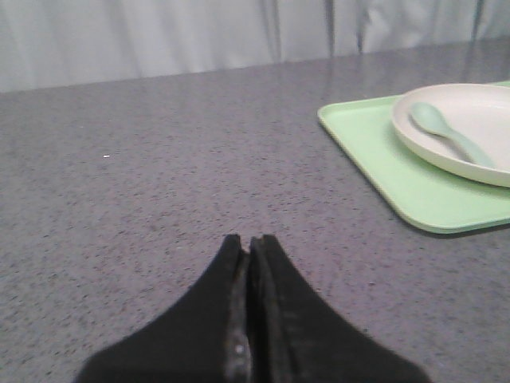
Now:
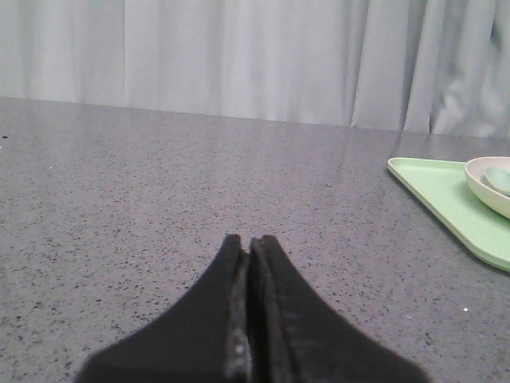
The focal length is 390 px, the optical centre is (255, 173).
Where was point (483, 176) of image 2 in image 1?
[409, 115]
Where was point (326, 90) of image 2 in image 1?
[248, 28]
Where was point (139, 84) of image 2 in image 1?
[40, 58]
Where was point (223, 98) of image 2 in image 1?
[139, 57]
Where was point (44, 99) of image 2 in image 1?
out of view
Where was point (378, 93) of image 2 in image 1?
[302, 22]
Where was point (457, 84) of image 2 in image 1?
out of view
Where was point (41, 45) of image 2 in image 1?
out of view
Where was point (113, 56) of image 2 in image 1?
out of view
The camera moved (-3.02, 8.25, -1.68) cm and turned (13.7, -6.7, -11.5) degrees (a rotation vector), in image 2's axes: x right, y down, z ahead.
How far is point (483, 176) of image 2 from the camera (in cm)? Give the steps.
In image 1: (409, 115)
Lens distortion: small
Corrected for the turn = (409, 115) rotated by (-13.7, 6.7, 11.5) degrees = (464, 246)
Parallax in y = 246 - 176 = 70 px
Pixels from centre = 246 - 173 = 73 px
Depth = (focal length * move down - pixels from centre * move ahead) / parallax = (390 * 8.25 - 73 * (-1.68)) / 70 = (3217.5 - (-122.64)) / 70 = 3340.14 / 70 = 47.7 cm
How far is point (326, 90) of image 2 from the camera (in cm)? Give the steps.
In image 1: (248, 28)
Lens distortion: small
Corrected for the turn = (248, 28) rotated by (-13.7, 6.7, 11.5) degrees = (311, 132)
Parallax in y = 132 - 90 = 42 px
Pixels from centre = 132 - 173 = -41 px
Depth = (focal length * move down - pixels from centre * move ahead) / parallax = (390 * 8.25 - (-41) * (-1.68)) / 42 = (3217.5 - 68.88) / 42 = 3148.62 / 42 = 75.0 cm
